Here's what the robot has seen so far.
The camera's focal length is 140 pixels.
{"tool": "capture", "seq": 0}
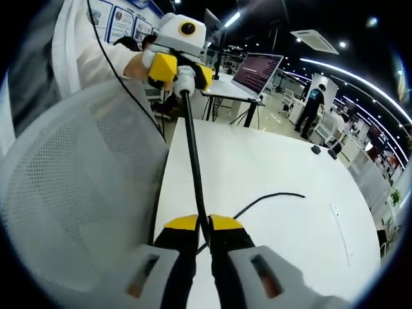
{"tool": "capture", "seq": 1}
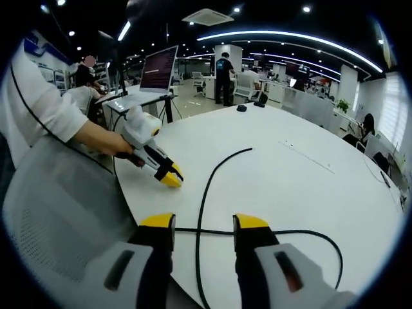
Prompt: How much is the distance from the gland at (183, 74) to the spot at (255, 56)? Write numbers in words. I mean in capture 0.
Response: seventy-four centimetres

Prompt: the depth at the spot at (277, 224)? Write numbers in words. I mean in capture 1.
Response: twenty-four centimetres

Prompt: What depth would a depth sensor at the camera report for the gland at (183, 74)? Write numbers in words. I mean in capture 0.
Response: eleven centimetres

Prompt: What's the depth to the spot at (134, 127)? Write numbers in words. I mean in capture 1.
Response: twenty-three centimetres

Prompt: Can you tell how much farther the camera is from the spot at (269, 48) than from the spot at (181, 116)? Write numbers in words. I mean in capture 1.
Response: one hundred eighteen centimetres

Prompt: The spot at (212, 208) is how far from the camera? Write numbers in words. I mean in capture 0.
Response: twenty-eight centimetres

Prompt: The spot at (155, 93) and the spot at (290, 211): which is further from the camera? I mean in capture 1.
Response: the spot at (155, 93)

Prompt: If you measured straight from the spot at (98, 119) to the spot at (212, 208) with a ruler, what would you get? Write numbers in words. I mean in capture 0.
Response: twenty-eight centimetres

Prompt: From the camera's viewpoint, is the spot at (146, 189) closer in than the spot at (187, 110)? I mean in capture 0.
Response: no

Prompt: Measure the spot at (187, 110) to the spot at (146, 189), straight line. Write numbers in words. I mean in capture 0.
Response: twenty-four centimetres

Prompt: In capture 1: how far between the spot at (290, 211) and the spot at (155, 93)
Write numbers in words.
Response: seventy-two centimetres

